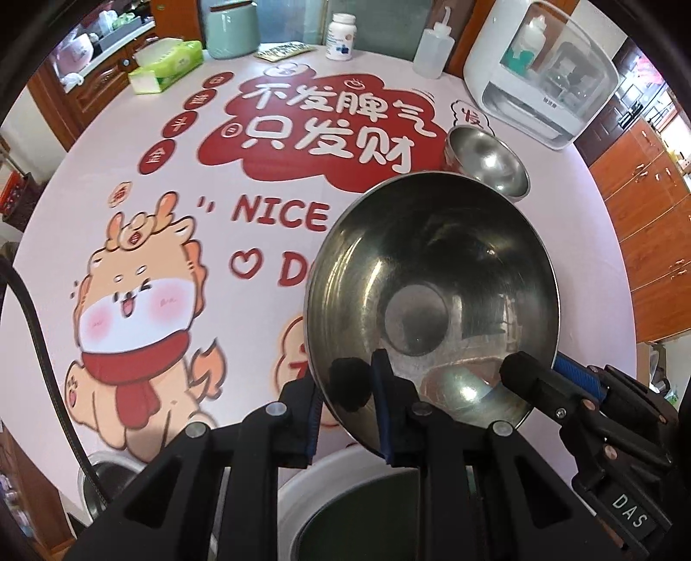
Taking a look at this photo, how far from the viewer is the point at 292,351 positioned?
20.3cm

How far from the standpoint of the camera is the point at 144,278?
0.662 feet

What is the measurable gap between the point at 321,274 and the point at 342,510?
6.39 inches

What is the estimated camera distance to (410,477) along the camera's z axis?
149 millimetres

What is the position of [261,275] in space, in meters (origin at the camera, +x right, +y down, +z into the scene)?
(-0.070, -0.014, 0.218)

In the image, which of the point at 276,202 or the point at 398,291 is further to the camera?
the point at 276,202

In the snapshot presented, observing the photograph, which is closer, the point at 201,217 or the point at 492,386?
the point at 492,386

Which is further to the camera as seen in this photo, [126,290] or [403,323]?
[126,290]

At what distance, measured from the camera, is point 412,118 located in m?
0.32

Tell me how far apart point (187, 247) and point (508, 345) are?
26.3 centimetres

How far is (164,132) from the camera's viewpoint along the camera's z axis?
0.26m

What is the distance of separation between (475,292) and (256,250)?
0.18 meters

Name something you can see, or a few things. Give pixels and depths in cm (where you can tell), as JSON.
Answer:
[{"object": "table", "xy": [129, 181], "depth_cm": 23.0}, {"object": "pale green canister", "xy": [233, 28]}, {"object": "white appliance", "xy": [544, 73]}, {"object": "clear squeeze bottle", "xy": [434, 47]}, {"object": "white pill bottle", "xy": [340, 36]}, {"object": "green tissue box", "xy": [166, 64]}]

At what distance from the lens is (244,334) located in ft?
0.66

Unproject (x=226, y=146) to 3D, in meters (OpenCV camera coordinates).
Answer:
(-0.138, -0.173, 0.258)

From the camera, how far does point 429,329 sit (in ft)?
0.47

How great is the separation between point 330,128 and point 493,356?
30.3cm

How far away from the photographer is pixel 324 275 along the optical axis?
10.8cm
